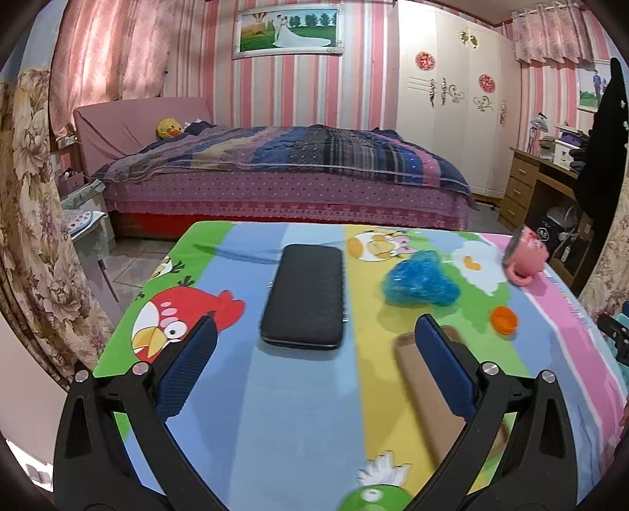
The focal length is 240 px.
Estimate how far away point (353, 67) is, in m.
2.23
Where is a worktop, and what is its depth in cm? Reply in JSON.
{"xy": [295, 412], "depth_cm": 15.8}
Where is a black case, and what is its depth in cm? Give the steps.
Position in the image: (304, 296)
Edge pixels: (269, 293), (344, 300)
Span in pixels = √((344 - 269)² + (300 - 293)²) = 75 px
True span ≈ 7.9 cm
Depth = focal length × true span / span in pixels = 240 × 7.9 / 75 = 25.3 cm
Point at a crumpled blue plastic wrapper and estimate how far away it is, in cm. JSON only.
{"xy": [418, 281], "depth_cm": 23.7}
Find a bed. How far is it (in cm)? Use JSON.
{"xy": [283, 177], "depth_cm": 100.2}
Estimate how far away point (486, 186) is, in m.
2.20
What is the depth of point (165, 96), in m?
1.78
